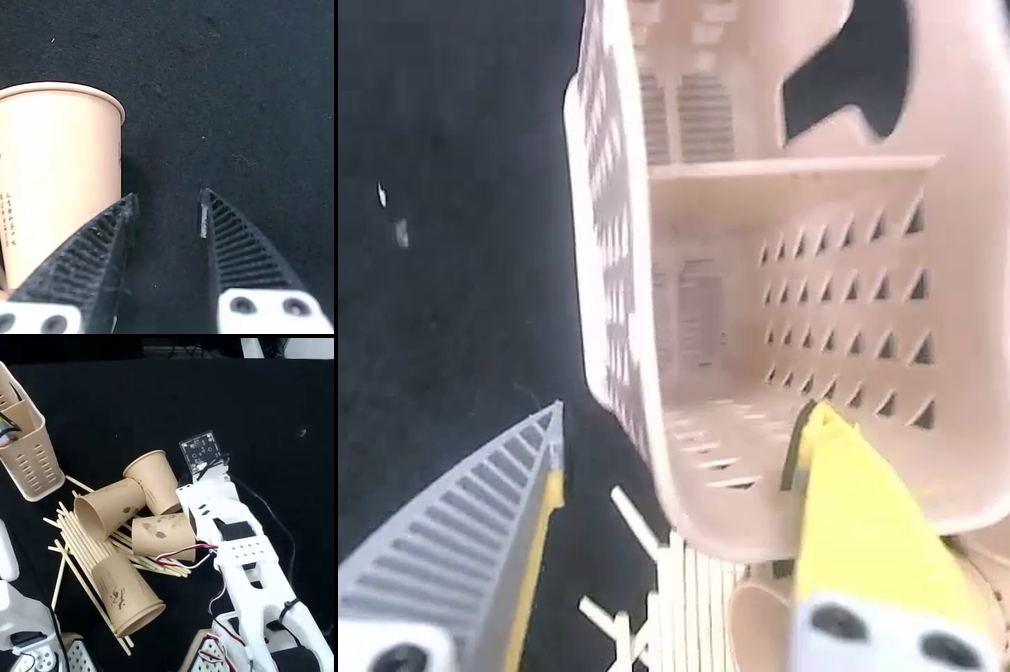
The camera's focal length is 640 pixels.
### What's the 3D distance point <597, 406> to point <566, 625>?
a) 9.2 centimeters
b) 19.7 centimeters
a

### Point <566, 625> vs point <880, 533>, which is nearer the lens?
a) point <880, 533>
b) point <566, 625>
a

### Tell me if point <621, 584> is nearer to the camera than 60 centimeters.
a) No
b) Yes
b

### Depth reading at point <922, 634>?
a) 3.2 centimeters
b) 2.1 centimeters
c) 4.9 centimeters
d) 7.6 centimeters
d

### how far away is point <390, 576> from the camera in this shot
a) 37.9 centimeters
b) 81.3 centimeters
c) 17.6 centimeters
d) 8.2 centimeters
d

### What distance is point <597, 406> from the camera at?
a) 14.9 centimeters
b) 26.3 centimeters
b

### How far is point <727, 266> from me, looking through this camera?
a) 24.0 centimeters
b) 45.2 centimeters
a

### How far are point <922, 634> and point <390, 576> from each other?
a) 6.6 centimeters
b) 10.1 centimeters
a

